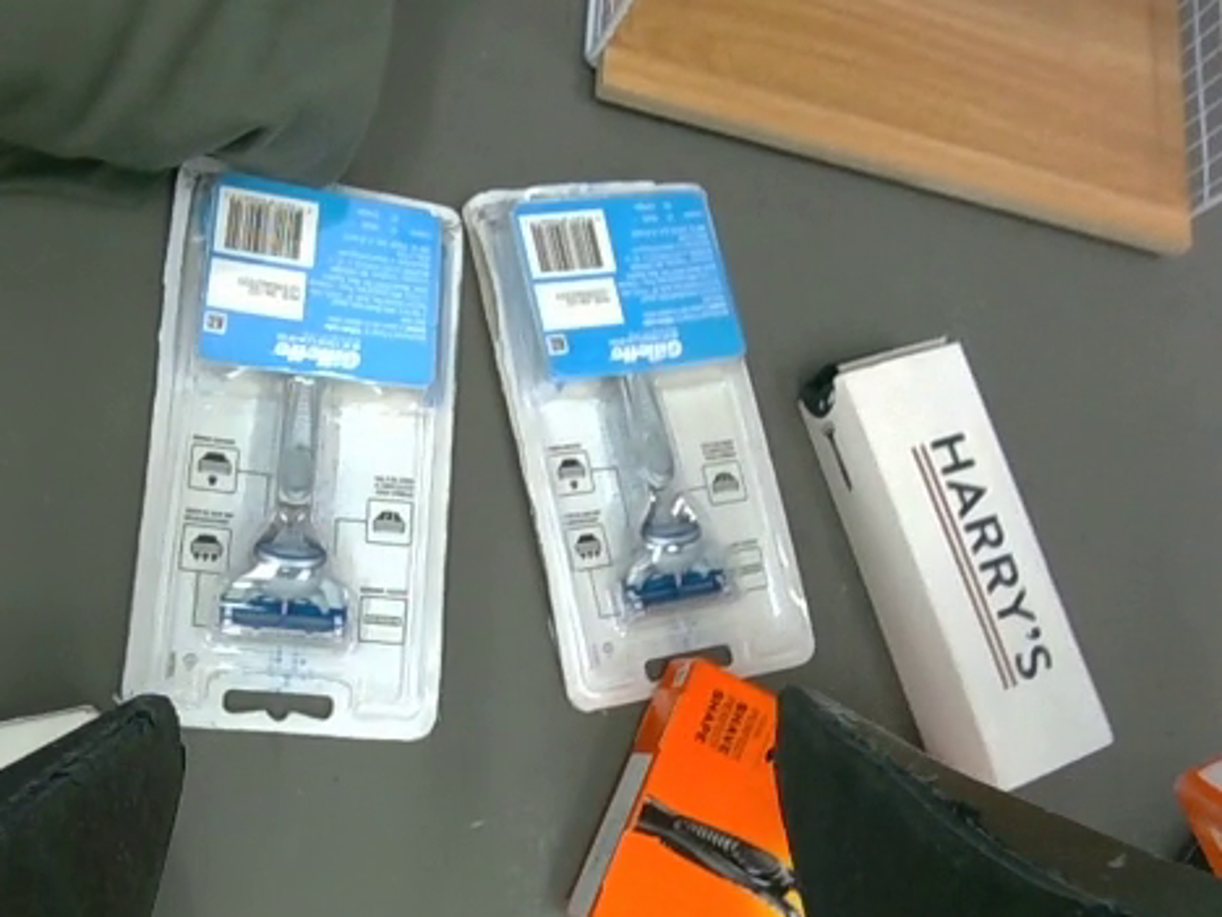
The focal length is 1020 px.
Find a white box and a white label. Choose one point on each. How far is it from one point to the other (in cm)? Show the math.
White box: at (980, 636), depth ~ 37.3 cm
White label: at (241, 286), depth ~ 34.3 cm
Difference across the image ~ 29.0 cm
Depth difference = 37.3 - 34.3 = 3.0 cm
Distance = sqrt(difference across the image**2 + depth difference**2) = sqrt(29.0**2 + 3.0**2) = 29.2 cm
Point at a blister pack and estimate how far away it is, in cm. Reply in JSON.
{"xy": [607, 299], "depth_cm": 37.6}
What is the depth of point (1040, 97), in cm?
45.5
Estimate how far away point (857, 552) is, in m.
0.402
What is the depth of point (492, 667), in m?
0.362
